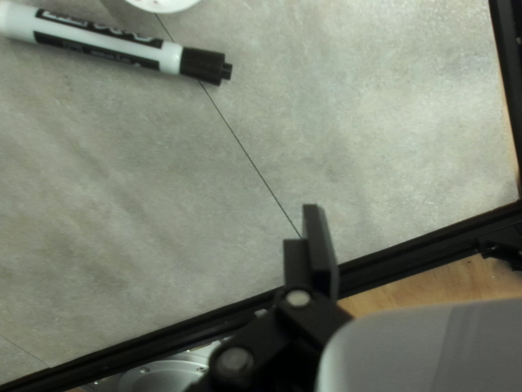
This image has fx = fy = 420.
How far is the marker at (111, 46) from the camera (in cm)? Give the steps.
Physical size ≈ 1.6 cm
Edges: (108, 59), (116, 28)
Apparent size = sqrt((116 - 108)^2 + (59 - 28)^2) = 32 px
Distance = focal length * physical size / apparent size = 420 * 1.6 / 32 = 21.0 cm
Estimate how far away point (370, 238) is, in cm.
32.3
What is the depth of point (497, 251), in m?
0.297
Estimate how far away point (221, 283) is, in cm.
35.0
